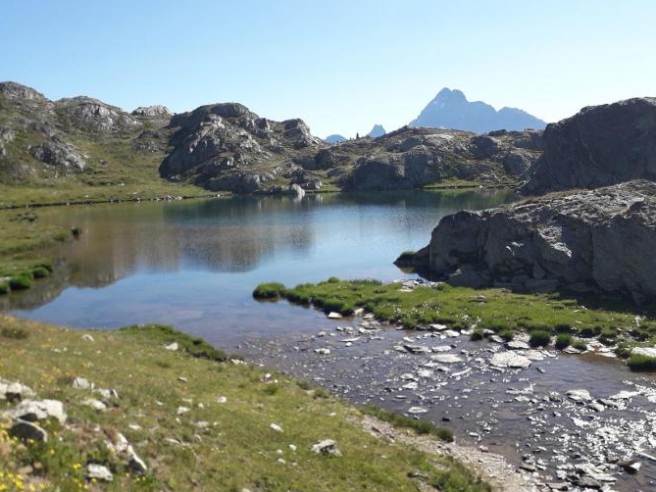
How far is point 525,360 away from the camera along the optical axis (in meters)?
40.2

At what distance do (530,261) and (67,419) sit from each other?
56128 mm

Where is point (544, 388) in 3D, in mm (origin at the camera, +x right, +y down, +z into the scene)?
(14322, 9433, 35137)

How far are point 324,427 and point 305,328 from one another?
995 inches

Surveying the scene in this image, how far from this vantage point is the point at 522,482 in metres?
24.3

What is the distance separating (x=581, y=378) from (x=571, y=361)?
11.7ft

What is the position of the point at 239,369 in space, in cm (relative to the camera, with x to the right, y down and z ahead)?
(-611, 860, 3692)

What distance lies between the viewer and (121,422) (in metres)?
17.8

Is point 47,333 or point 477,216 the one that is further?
point 477,216

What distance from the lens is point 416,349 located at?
4332cm

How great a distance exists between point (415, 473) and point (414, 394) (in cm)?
1254

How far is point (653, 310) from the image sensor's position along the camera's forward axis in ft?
158

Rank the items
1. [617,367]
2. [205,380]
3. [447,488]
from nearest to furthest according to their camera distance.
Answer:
[447,488]
[205,380]
[617,367]

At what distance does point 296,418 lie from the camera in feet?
88.7

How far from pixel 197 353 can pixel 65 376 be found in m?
20.2

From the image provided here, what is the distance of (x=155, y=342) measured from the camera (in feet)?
137

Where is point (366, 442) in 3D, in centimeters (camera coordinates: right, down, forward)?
(182, 937, 2537)

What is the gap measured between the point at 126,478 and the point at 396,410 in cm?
2100

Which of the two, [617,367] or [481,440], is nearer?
[481,440]

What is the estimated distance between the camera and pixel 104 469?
46.2ft

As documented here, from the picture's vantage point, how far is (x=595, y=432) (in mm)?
28856

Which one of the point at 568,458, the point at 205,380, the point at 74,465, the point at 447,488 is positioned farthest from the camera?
the point at 205,380

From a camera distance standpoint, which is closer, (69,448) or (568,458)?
(69,448)
